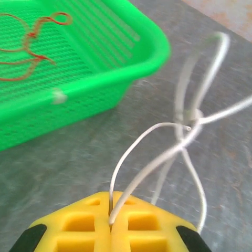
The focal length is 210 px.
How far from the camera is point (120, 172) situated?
228mm

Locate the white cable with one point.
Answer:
[181,142]

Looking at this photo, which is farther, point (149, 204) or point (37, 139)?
point (37, 139)

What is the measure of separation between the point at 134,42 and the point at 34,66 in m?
0.143

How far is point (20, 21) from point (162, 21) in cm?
30.3

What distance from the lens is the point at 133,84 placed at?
0.321m

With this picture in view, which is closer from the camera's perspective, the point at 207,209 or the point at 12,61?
the point at 207,209

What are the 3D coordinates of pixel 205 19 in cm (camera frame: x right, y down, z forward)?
(20.0, -26.9, 53.7)

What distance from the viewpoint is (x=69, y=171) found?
214mm

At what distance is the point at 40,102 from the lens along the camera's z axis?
0.450 feet

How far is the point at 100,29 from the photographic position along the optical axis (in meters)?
0.292

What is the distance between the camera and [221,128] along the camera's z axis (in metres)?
0.310

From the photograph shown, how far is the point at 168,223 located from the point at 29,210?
0.161m

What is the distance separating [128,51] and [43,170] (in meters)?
0.176

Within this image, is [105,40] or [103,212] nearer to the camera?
[103,212]

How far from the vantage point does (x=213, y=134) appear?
0.299 meters

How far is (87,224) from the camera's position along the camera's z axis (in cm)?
7.1

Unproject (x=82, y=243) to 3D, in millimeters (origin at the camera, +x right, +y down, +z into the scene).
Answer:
(-13, 34, 58)
